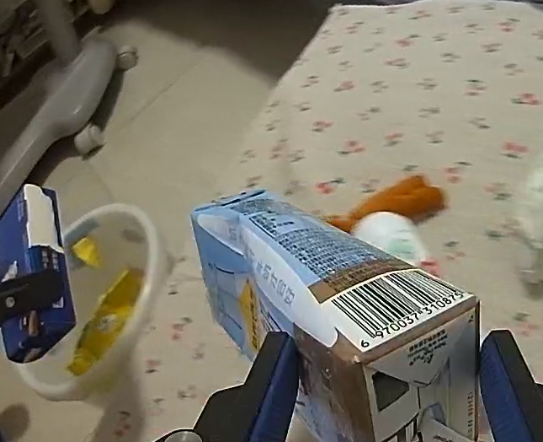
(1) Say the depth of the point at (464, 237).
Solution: The image puts the point at (464, 237) at a depth of 0.285 m.
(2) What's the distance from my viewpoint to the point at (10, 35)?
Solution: The camera is separated from the point at (10, 35) by 1.593 m.
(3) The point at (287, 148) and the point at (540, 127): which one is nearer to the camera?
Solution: Looking at the point at (287, 148) and the point at (540, 127), the camera sits closer to the point at (540, 127).
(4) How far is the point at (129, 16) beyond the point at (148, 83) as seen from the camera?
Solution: Along the depth axis, the point at (129, 16) lies beyond the point at (148, 83) by 0.350 m.
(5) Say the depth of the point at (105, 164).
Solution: From where the picture was taken, the point at (105, 164) is about 1.112 m away.
